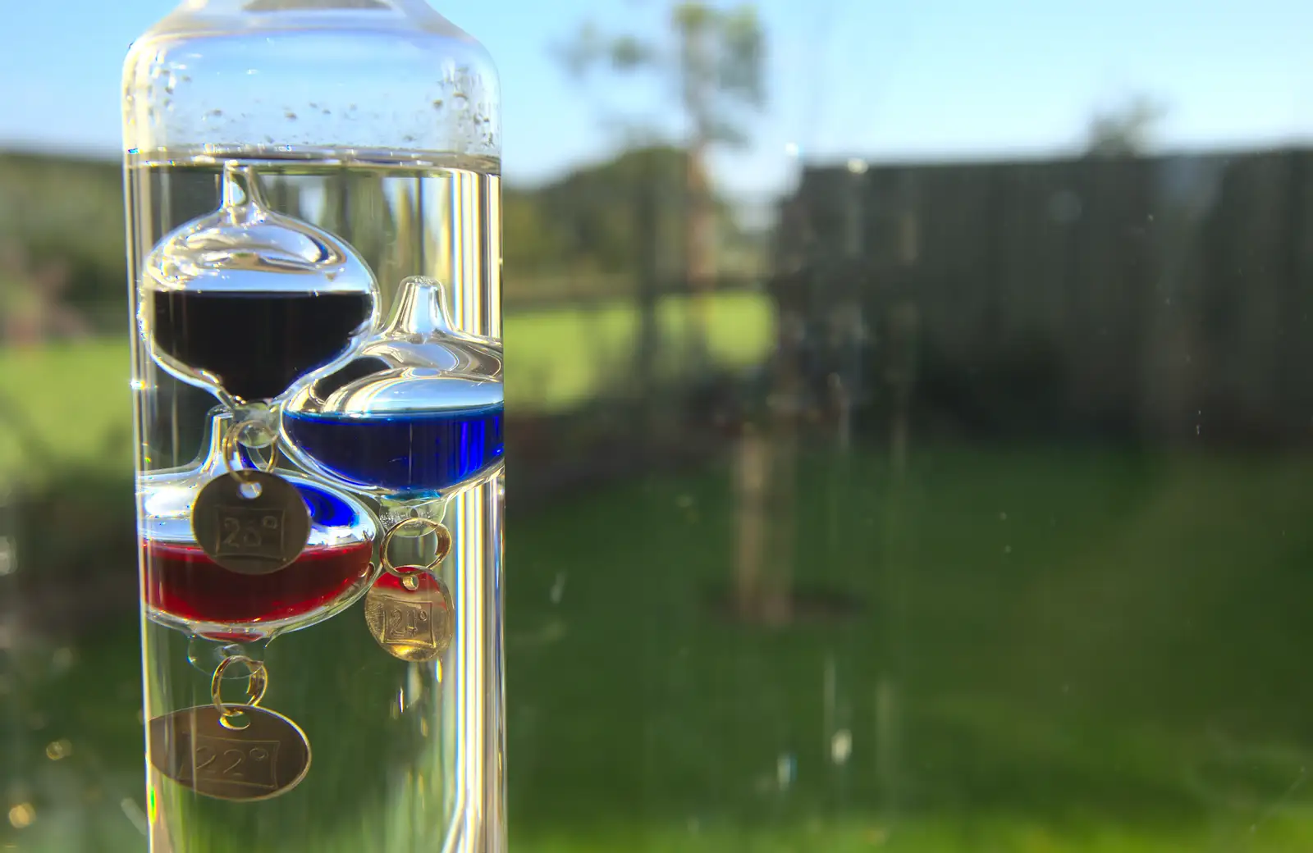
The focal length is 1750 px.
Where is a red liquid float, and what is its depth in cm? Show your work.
Pixel: (249, 595)
Edge pixels: (148, 592), (368, 577)
Size in pixels = √((368 - 148)² + (592 - 577)²) = 221 px
Actual size ≈ 2.3 cm
Distance = focal length · actual size / size in pixels = 1750 · 2.3 / 221 = 18.2 cm
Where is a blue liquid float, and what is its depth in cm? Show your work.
Pixel: (404, 408)
Edge pixels: (306, 469), (500, 348)
Size in pixels = √((500 - 306)² + (469 - 348)²) = 229 px
Actual size ≈ 2.4 cm
Distance = focal length · actual size / size in pixels = 1750 · 2.4 / 229 = 18.3 cm
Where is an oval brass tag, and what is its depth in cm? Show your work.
Pixel: (230, 752)
Edge pixels: (148, 743), (308, 761)
Size in pixels = √((308 - 148)² + (761 - 743)²) = 161 px
Actual size ≈ 1.7 cm
Distance = focal length · actual size / size in pixels = 1750 · 1.7 / 161 = 18.5 cm
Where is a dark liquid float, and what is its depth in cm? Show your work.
Pixel: (260, 335)
Edge pixels: (153, 335), (368, 319)
Size in pixels = √((368 - 153)² + (335 - 319)²) = 216 px
Actual size ≈ 2.2 cm
Distance = focal length · actual size / size in pixels = 1750 · 2.2 / 216 = 17.8 cm
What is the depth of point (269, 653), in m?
0.194
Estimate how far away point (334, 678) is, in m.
0.196
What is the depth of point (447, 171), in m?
0.194
